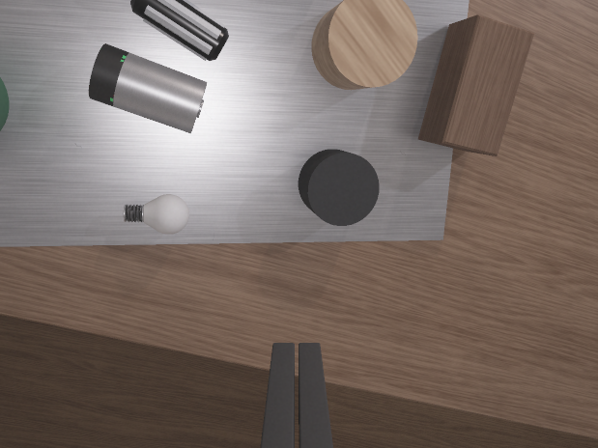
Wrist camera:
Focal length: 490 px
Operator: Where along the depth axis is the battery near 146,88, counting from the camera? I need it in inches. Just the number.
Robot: 10.8
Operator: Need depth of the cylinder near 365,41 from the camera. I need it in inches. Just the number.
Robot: 11.2
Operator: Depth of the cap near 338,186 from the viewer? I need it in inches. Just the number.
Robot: 12.3
